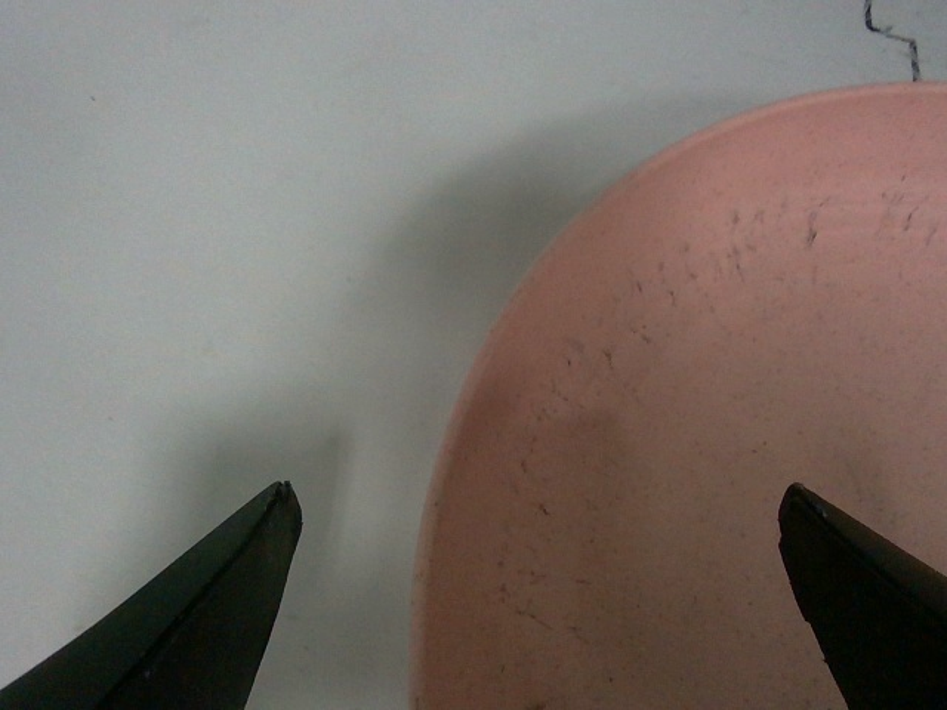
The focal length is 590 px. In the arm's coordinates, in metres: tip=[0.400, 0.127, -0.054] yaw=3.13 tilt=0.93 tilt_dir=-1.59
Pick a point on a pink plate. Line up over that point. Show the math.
Pink plate: at (725, 339)
Going straight down, the gripper lands at: (515, 506)
Gap right in the image ≈ 0.051 m
Gap up in the image ≈ 0.040 m
Image right, in the arm's axes = (cos(yaw), sin(yaw)) = (cos(3.13), sin(3.13)) = (-1.000, 0.012)
Image up, in the arm's axes = (-sin(yaw), cos(yaw)) = (-0.012, -1.000)
Move = gap right × image right + gap up × image up = 0.051 × (-1.000, 0.012) + 0.040 × (-0.012, -1.000) = (-0.051, -0.039) m
New position = tip + move = (0.400, 0.127) + (-0.051, -0.039) = (0.349, 0.088) m
Length of the move = √((-0.051)² + (-0.039)²) = 0.064 m
Lined up to begin with (within 0.02 m)? 0.064 ≥ 0.02, so no
